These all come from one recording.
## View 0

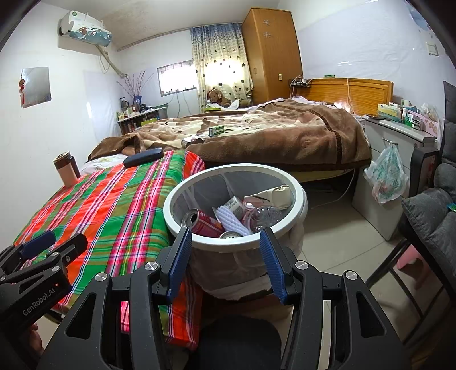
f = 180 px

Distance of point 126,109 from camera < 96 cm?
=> Nope.
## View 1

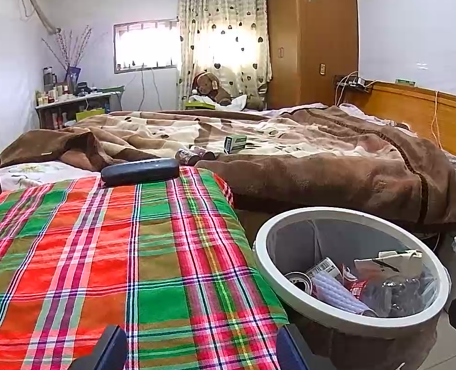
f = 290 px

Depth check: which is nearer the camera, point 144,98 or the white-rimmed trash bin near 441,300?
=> The white-rimmed trash bin near 441,300.
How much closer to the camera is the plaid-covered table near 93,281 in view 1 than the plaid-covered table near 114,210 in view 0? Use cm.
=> 5.4 cm.
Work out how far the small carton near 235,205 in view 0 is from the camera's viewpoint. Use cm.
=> About 37.1 cm.
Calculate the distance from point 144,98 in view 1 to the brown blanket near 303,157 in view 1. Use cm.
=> About 227.4 cm.
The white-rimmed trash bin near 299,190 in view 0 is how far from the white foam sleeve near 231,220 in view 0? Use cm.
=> About 13.2 cm.
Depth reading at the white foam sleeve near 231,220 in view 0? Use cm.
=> About 31.6 cm.
